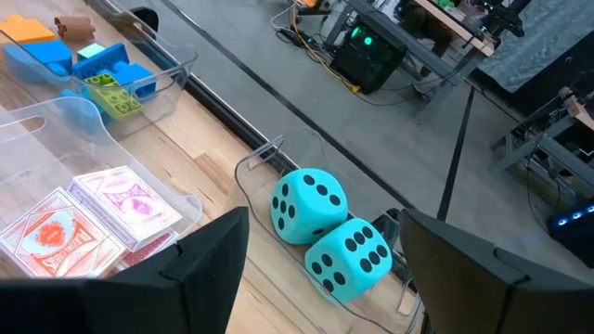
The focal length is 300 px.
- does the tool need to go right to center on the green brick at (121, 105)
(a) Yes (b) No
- b
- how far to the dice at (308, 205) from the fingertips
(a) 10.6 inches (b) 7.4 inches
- a
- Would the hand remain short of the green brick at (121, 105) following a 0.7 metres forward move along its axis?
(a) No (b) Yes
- a
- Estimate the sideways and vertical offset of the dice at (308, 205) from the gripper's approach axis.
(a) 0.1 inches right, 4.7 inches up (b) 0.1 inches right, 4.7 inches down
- b
